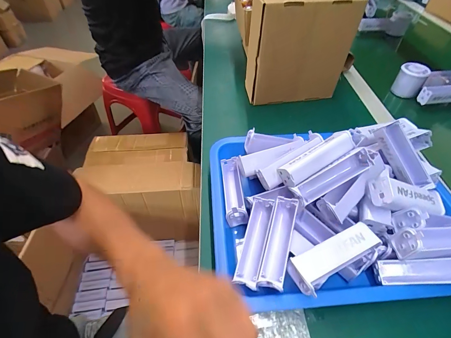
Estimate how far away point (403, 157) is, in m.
0.34
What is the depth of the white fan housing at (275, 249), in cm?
31.2
